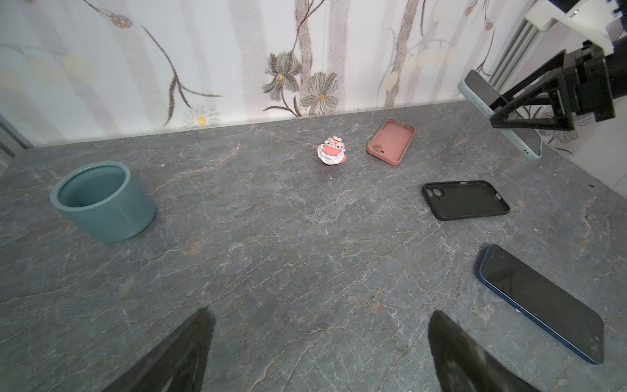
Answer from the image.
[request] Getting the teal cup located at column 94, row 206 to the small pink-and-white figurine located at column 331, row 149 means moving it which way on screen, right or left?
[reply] Right
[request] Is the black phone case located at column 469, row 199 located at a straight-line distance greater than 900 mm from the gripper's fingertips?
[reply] Nope
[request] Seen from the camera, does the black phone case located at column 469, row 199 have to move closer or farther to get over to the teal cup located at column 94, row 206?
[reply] Closer
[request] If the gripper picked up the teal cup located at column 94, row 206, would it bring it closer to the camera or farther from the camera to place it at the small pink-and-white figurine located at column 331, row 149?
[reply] Farther
